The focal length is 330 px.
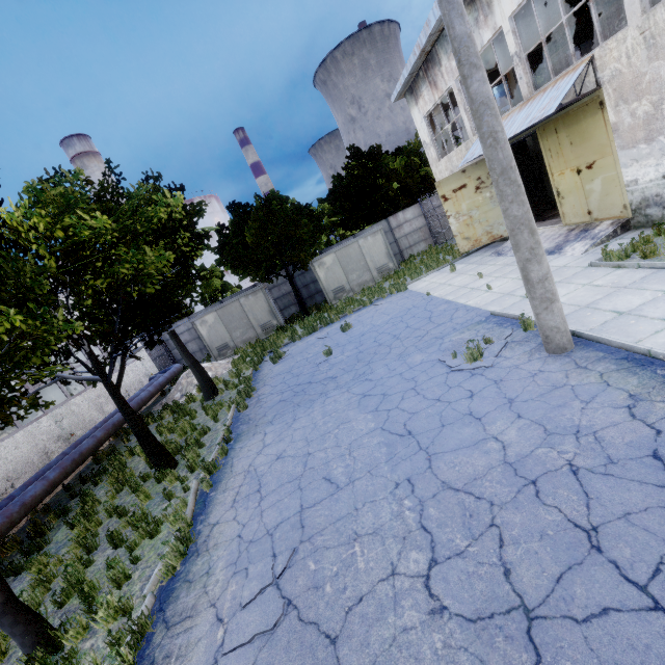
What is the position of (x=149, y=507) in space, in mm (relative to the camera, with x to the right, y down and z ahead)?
(-4602, 4394, 8344)

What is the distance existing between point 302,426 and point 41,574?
6255 millimetres

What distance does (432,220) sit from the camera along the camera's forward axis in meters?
26.5

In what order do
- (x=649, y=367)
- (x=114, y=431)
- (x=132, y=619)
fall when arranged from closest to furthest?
(x=132, y=619)
(x=649, y=367)
(x=114, y=431)

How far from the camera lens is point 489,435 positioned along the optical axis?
17.6ft

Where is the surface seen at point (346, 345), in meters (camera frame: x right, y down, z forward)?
(0.56, 0.52, 13.35)

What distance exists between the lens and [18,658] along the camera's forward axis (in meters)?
5.57

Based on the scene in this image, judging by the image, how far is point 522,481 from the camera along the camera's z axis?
4.36 metres

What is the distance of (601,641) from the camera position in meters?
2.72

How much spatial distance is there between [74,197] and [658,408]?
11613mm

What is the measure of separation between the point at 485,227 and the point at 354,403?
12.9 m

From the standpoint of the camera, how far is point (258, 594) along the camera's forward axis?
15.0 ft

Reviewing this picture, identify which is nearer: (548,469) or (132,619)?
(548,469)

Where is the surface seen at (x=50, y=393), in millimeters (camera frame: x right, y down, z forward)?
(-19342, 4168, 22797)

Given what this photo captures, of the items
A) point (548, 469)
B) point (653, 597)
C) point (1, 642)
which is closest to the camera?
point (653, 597)

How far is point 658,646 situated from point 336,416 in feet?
20.5

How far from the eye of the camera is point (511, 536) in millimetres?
3783

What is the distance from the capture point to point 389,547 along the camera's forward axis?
4.36 meters

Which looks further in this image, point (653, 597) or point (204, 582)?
point (204, 582)

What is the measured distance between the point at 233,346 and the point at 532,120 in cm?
1996

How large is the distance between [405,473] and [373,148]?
91.6 ft

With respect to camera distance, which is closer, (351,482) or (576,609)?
(576,609)

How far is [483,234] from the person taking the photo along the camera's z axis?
55.2 ft
